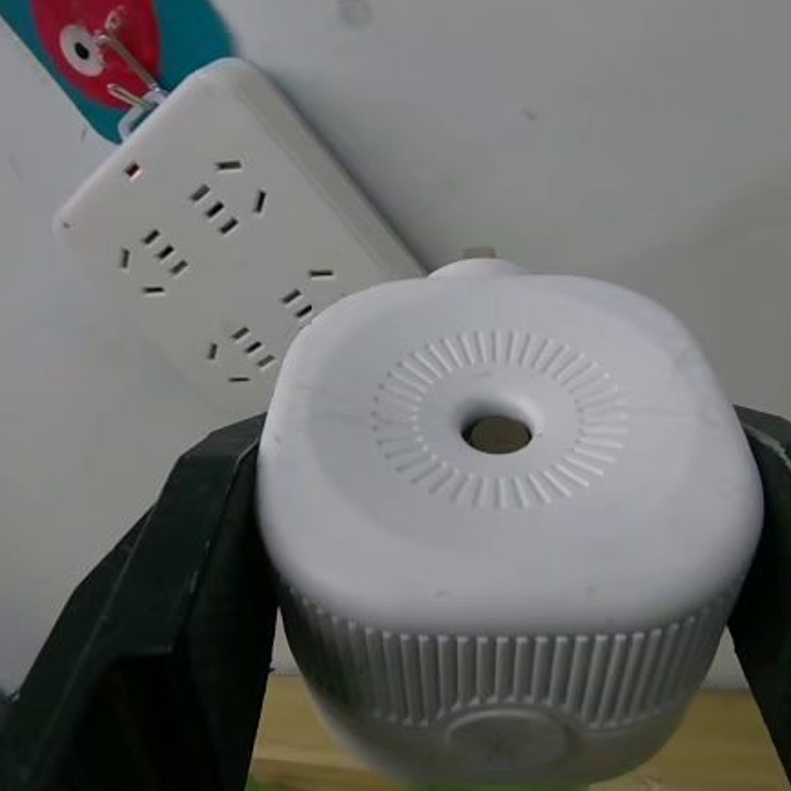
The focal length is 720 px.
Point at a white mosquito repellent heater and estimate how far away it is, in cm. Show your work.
Pixel: (511, 485)
Edges: (261, 521), (760, 521)
Span in the image = 760 - 261 = 499 px
Physical span ≈ 5.0 cm
Depth = focal length · physical span / span in the image = 720 · 5.0 / 499 = 7.2 cm
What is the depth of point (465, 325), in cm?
9.5
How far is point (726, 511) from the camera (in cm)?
7.0
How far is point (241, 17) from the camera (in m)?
0.21
